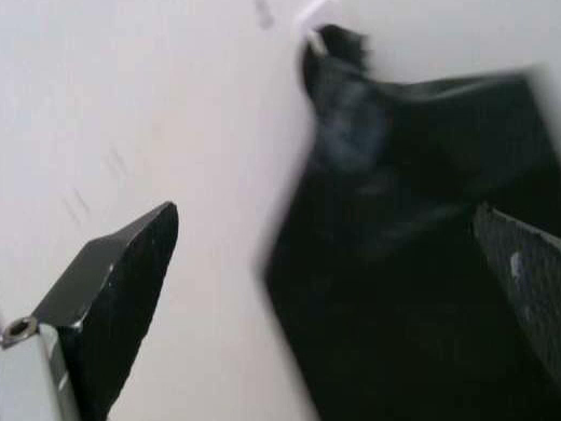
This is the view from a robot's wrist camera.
(1) I'd like to know which is nearer the camera: pixel x=408, y=218 or pixel x=19, y=64.
Solution: pixel x=408, y=218
(2) I'd like to know which is nearer the camera: pixel x=436, y=370 or pixel x=268, y=92.
Solution: pixel x=436, y=370
(3) I'd like to know which is nearer the camera: pixel x=523, y=117 or pixel x=357, y=384.
Solution: pixel x=523, y=117
(4) how far away is pixel x=19, y=64 from pixel x=408, y=218
(Unit: inches) Number only.
Solution: 23
(5) Is pixel x=445, y=186 out past 8 inches from the camera? Write 1 for yes and 0 for no.
Solution: 1
(6) I'm wondering how far pixel x=436, y=370 is from pixel x=357, y=384. (Unit: inches) Number only.
Solution: 3
(7) Tell me the distance between pixel x=268, y=92 and pixel x=523, y=117. (Unit: inches) Number only.
Solution: 10
